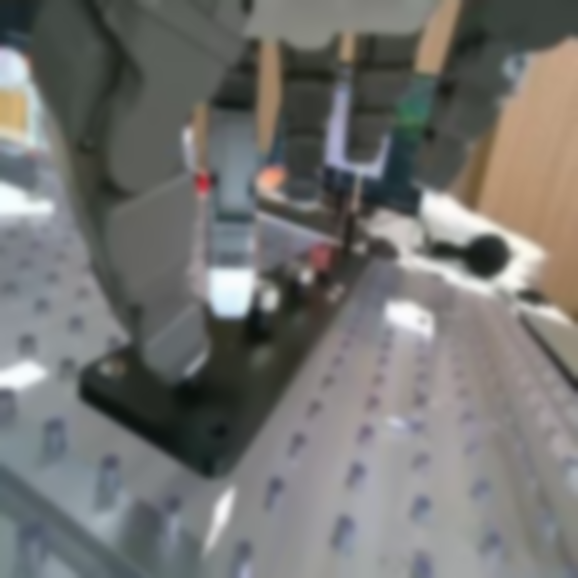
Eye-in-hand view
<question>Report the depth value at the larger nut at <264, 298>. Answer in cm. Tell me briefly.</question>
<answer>Estimated at 20.0 centimetres.</answer>
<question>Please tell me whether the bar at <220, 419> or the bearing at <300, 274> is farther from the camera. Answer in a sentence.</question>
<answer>My answer is the bearing.</answer>
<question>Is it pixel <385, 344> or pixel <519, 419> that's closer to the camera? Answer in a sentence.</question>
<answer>It looks like pixel <519, 419> is nearer.</answer>
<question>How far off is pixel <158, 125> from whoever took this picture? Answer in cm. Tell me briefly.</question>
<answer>Estimated at 6.4 centimetres.</answer>
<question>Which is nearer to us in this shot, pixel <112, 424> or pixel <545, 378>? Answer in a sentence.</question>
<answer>I'd say pixel <112, 424>.</answer>
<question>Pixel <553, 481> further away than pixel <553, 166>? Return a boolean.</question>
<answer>False</answer>
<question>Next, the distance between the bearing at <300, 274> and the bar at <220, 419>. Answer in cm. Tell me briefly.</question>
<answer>Around 14.3 centimetres, point to point.</answer>
